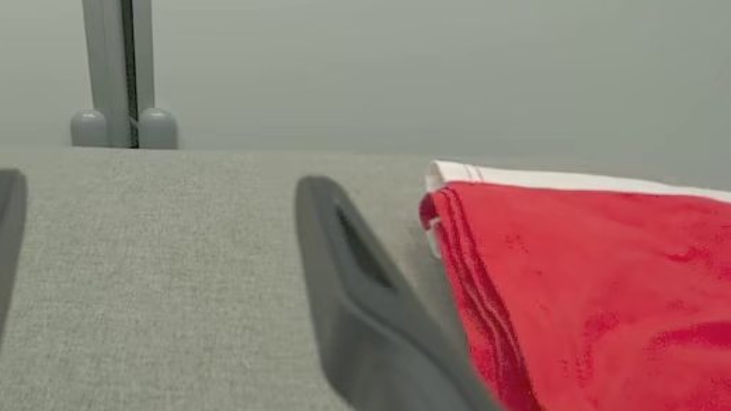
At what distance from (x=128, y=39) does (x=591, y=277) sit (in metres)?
0.508

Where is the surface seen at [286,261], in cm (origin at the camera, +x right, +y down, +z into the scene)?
(-3.5, 2.5, 31.1)

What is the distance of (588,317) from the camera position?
0.819 feet

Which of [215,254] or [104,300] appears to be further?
[215,254]

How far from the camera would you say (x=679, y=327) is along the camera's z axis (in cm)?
25.3

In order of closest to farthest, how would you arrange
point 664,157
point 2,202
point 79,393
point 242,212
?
1. point 2,202
2. point 79,393
3. point 242,212
4. point 664,157

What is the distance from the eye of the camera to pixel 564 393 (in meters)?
0.220

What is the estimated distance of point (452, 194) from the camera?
0.985 ft

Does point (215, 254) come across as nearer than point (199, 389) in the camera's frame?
No

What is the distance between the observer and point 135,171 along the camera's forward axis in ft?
1.222

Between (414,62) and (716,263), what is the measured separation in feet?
1.352

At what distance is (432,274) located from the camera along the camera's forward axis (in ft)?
1.032

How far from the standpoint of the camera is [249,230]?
32.6 centimetres

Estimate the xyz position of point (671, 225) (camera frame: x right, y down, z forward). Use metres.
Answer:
(0.116, 0.007, 0.312)

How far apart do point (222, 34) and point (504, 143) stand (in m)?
0.298

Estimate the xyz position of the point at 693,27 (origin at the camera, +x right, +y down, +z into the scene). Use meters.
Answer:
(0.281, -0.159, 0.689)

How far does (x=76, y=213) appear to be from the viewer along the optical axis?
31.9 cm

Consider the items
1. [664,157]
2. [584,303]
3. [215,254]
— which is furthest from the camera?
[664,157]

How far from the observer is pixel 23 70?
612 millimetres

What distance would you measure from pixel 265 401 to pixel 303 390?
15mm

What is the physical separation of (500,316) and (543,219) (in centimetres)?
6.2

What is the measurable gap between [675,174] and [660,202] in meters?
0.493

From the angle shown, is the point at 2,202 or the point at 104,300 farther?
the point at 104,300
